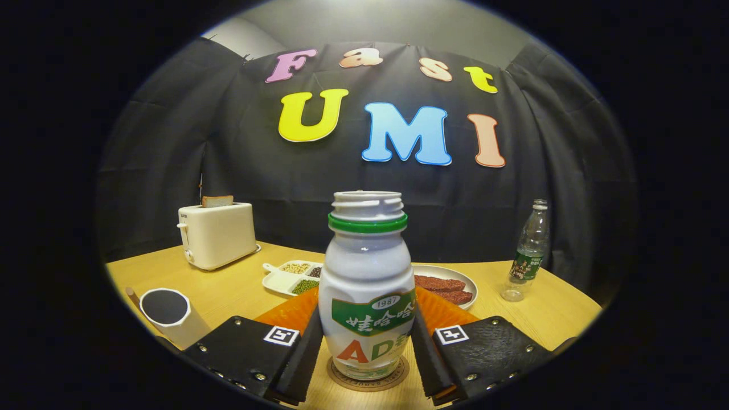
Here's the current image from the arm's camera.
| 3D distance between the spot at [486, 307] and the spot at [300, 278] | 0.37 metres. |
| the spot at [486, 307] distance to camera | 0.25 metres. |
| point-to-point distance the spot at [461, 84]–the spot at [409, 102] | 0.35 metres. |
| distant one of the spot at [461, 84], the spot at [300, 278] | The spot at [461, 84]. |
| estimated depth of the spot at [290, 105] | 0.66 metres. |
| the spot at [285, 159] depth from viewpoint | 0.67 metres. |
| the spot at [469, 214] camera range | 0.65 metres. |
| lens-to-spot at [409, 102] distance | 0.64 metres. |
